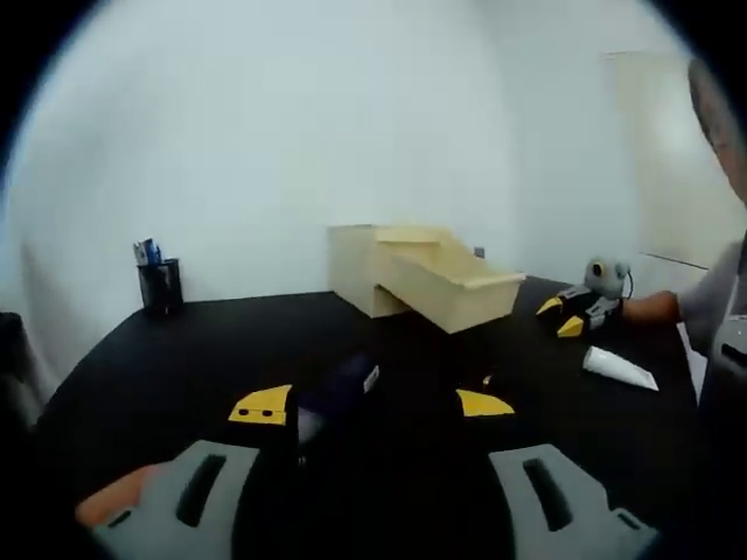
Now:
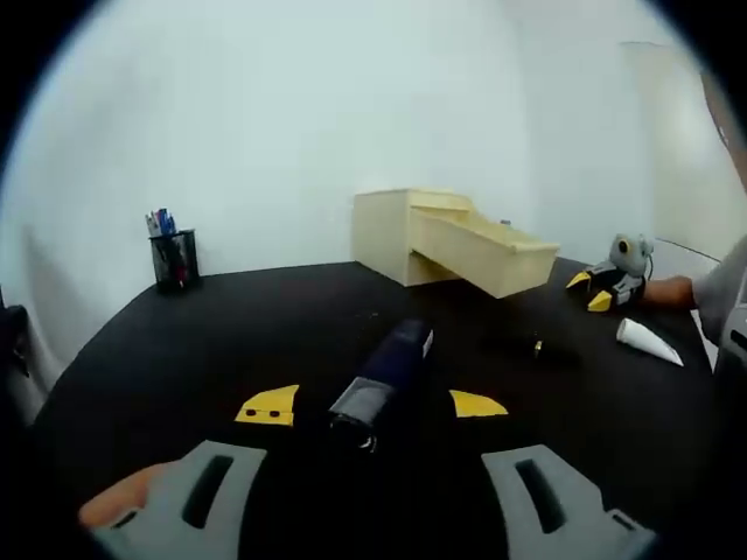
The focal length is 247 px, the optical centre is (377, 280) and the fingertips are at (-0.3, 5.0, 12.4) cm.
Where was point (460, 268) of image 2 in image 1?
[417, 304]
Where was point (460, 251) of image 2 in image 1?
[417, 287]
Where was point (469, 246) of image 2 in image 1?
[425, 283]
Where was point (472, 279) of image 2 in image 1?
[427, 314]
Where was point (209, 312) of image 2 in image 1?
[193, 336]
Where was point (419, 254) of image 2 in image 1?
[383, 288]
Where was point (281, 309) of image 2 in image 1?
[255, 339]
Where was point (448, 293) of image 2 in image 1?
[416, 323]
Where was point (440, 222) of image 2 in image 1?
[401, 258]
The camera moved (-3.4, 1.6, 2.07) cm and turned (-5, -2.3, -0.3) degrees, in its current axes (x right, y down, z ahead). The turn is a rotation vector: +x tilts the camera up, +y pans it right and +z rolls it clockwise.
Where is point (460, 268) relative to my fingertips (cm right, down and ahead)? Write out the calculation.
Match in image 1: (417, 304)
Lens distortion: too large to triangulate
Estimated depth: about 27.0 cm
Right of the camera: about 9.4 cm
Down from the camera: about -1.3 cm
From the fingertips = (right, down, depth) - fingertips = (9.4, -1.3, 27.0) - (-0.3, 5.0, 12.4) = (9.7, -6.3, 14.6) cm
If I closed now, would that point be between the fingertips? no
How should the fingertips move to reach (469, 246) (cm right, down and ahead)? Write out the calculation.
Match in image 1: (425, 283)
Lens distortion: too large to triangulate
Estimated depth: about 25.1 cm
Right of the camera: about 9.9 cm
Down from the camera: about -3.6 cm
From the fingertips = (right, down, depth) - fingertips = (9.9, -3.6, 25.1) - (-0.3, 5.0, 12.4) = (10.2, -8.6, 12.7) cm
If I closed now, would that point be between the fingertips? no
